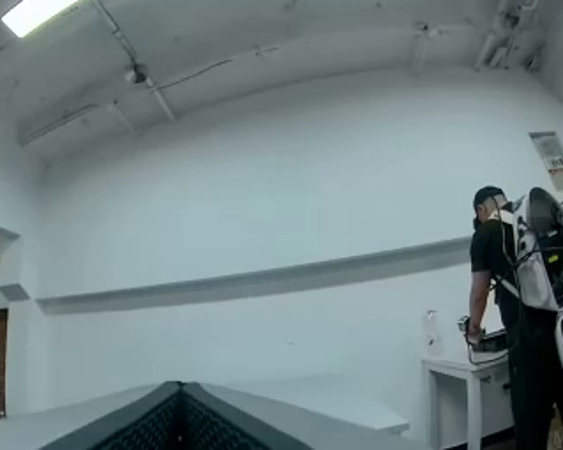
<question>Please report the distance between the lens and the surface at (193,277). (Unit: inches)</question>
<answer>around 66.3 in</answer>
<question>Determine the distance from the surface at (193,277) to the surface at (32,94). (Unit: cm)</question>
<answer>around 221.7 cm</answer>
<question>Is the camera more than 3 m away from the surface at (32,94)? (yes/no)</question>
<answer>no</answer>
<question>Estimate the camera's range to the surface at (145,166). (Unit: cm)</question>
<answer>around 203.8 cm</answer>
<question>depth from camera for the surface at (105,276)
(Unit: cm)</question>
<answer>around 169.9 cm</answer>
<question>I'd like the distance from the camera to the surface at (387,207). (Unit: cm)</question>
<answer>around 183.6 cm</answer>
